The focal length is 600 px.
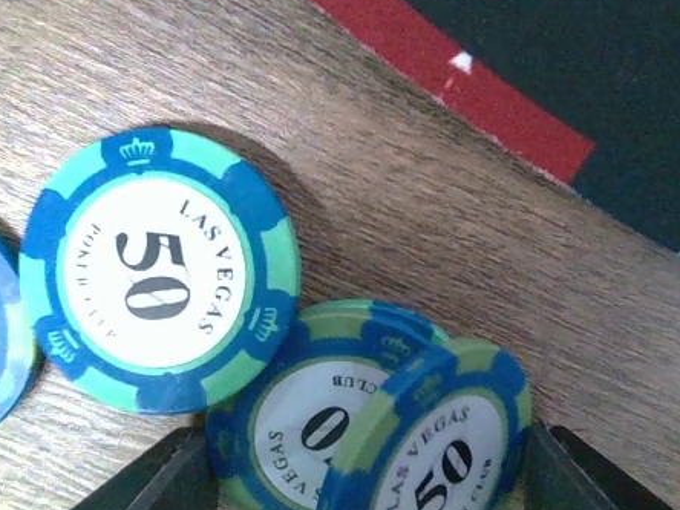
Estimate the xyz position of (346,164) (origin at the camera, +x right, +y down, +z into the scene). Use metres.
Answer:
(0.001, -0.013, 0.086)

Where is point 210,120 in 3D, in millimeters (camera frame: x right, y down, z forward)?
(-18, -19, 85)

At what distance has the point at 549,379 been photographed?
93mm

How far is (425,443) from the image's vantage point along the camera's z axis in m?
0.077

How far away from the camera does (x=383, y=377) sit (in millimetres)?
84

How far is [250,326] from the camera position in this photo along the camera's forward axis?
81 millimetres

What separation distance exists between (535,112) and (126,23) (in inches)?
2.26

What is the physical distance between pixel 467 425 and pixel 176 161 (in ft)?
0.174

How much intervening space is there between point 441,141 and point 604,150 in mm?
23

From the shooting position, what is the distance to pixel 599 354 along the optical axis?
92mm

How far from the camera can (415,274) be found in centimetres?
9.0

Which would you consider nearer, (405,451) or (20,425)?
(405,451)

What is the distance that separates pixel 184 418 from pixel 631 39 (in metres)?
0.086

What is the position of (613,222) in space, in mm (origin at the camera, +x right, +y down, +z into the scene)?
(40, -5, 87)

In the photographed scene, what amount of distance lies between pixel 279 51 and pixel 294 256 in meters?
0.028

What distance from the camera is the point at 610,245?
0.287 feet

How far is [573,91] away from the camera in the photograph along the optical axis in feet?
0.261

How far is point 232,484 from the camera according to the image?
0.089m
